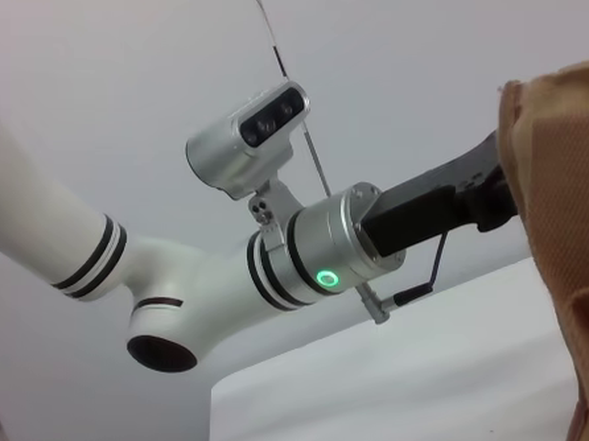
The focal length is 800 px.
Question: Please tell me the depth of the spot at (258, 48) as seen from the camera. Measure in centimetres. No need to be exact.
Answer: I'd estimate 83 cm.

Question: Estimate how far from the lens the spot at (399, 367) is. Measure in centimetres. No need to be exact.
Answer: About 69 cm.

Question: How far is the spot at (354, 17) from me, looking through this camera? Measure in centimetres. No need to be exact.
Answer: Close to 84 cm.

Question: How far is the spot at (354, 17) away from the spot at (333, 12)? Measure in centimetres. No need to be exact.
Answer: The distance is about 2 cm.

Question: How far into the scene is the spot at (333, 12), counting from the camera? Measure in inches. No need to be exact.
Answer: Roughly 33 in from the viewpoint.

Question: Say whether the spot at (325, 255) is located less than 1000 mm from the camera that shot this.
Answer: yes

